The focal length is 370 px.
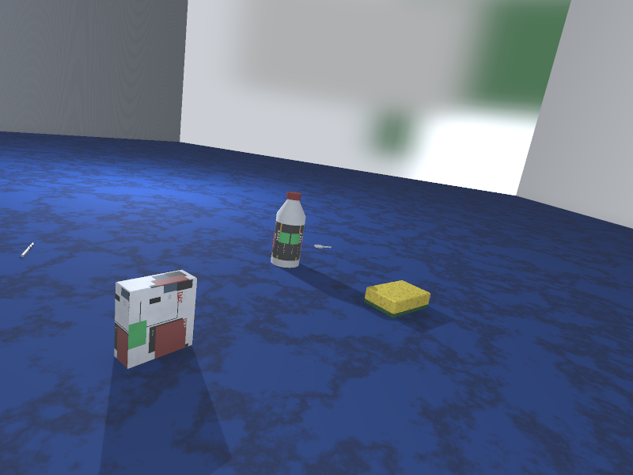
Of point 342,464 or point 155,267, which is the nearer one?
point 342,464

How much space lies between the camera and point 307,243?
3.174ft

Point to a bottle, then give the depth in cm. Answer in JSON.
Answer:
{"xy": [289, 232], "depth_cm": 73.9}

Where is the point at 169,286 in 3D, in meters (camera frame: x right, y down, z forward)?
(-0.157, 0.053, 0.393)

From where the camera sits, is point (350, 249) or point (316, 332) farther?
point (350, 249)

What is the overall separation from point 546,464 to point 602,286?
87.3 cm

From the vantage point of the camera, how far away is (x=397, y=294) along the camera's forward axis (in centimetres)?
62.5

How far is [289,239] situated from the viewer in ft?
2.44

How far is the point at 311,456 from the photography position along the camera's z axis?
30.9cm

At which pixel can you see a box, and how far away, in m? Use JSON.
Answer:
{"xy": [153, 316], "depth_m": 0.387}

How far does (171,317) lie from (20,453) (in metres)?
0.16

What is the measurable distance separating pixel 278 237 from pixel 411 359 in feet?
1.21

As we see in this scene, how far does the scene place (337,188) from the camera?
8.018 feet

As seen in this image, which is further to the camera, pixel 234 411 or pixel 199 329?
pixel 199 329

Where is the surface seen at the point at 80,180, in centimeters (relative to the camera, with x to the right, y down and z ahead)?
(-86.6, -21.0, 134.6)

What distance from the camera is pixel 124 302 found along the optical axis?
14.47 inches

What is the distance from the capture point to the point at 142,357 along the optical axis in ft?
1.28

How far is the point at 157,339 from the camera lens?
1.308 feet

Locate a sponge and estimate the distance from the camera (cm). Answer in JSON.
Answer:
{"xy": [396, 298], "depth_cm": 60.4}

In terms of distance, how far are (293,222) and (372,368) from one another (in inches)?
14.25
